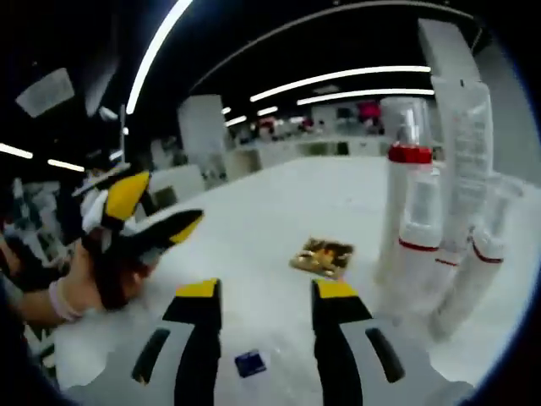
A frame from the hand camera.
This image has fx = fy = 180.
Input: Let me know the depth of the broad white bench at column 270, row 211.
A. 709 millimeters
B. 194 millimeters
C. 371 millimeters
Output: C
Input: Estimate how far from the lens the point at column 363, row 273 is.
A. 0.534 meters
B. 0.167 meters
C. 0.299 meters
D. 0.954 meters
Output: B
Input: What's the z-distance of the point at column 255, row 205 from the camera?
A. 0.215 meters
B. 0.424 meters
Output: B
